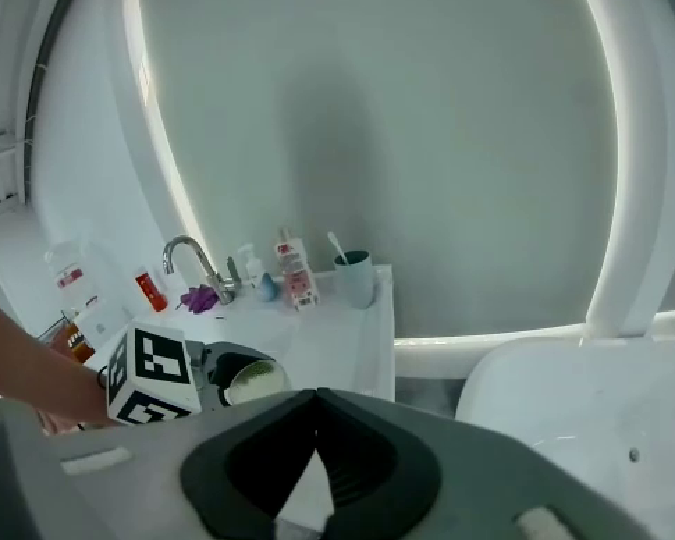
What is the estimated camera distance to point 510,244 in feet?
1.816

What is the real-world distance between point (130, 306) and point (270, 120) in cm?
151.0

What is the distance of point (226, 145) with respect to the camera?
602mm

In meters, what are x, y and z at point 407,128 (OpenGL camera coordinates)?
(0.186, 0.369, -0.492)

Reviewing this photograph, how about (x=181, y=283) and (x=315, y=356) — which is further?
(x=181, y=283)

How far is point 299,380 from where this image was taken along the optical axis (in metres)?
0.362

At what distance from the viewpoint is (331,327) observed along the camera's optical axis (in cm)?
46.0

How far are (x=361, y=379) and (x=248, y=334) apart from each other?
0.325 m

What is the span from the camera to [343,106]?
1.624 ft

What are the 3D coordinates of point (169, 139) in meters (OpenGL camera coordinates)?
(-0.653, 0.537, -0.619)

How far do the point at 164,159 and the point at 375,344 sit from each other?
3.263 ft

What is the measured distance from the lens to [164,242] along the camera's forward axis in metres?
0.654

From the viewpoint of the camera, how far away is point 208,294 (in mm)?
641

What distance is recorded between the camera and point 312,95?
0.493 meters

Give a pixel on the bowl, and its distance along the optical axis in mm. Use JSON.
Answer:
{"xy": [248, 377], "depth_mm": 246}

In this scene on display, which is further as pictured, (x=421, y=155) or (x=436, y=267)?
(x=436, y=267)

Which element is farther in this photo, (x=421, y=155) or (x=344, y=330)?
(x=421, y=155)

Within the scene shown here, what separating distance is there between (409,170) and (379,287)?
32.7 cm
